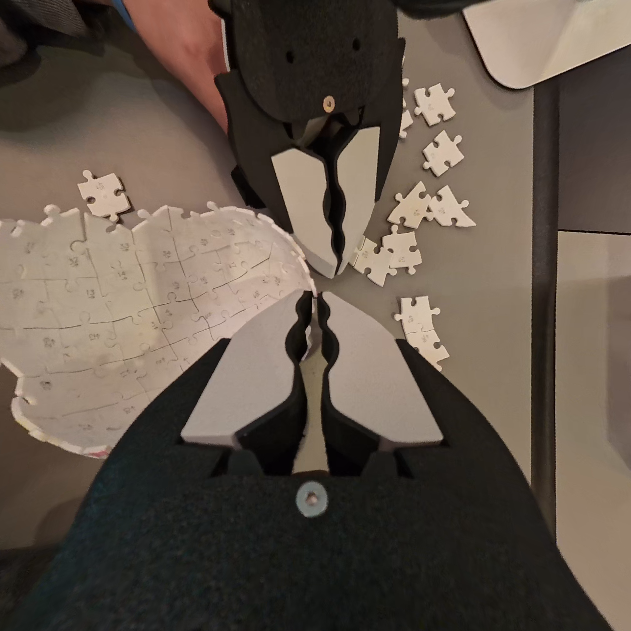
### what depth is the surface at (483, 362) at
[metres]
0.223 metres.

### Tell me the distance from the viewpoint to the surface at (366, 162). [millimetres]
Somewhere near 148 millimetres.

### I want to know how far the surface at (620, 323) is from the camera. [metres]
It's 0.237 metres away.

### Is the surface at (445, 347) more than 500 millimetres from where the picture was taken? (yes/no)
No.

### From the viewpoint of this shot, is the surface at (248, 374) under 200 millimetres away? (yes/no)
Yes.

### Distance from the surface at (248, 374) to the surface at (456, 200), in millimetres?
Close to 229 millimetres.

